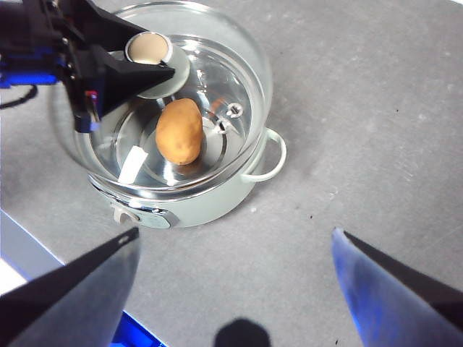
<question>Which side of the fingers is the potato on, and how far over?</question>
<answer>2.9 inches left.</answer>
<question>Would moving the gripper 20 inches in its pointing direction leave it still before the potato? True or false?</question>
<answer>False.</answer>
